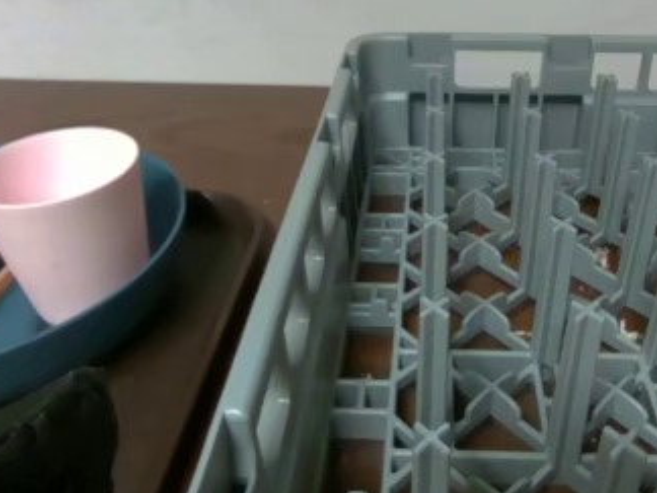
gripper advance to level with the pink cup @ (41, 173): 228 millimetres
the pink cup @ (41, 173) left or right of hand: Left
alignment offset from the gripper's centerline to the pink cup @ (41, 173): Left by 192 millimetres, down by 62 millimetres
